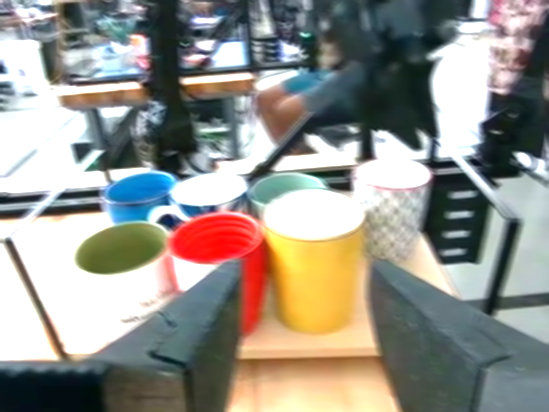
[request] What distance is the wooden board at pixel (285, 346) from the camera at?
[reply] 41.0 cm from the camera.
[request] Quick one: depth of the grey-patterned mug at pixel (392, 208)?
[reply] It's about 46.4 cm away.
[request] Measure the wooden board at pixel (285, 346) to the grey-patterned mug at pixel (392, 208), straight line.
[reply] Estimated: 18.6 cm.
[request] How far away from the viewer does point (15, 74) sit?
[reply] The camera is 514.3 cm from point (15, 74).
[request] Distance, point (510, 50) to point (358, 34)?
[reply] I'd say 294.3 cm.
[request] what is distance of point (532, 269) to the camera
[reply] Close to 190.1 cm.
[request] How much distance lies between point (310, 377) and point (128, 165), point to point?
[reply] Roughly 208.1 cm.
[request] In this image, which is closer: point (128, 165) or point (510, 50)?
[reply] Point (128, 165) sits closer.
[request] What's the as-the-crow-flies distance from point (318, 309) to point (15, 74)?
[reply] Just about 598.8 cm.
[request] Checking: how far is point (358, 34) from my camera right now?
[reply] Around 38.3 cm.
